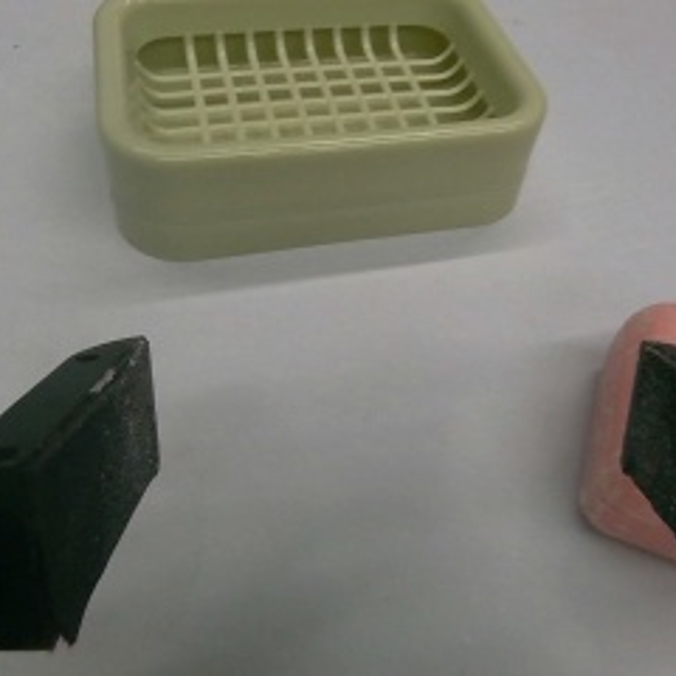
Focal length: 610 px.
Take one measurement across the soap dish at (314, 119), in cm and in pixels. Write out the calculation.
Physical size: about 11.3 cm
Edge pixels: (102, 130), (539, 130)
Size in the image = 539 - 102 = 437 px
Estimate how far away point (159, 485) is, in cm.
13.3
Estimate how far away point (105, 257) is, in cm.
16.6
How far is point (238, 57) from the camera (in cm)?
20.0
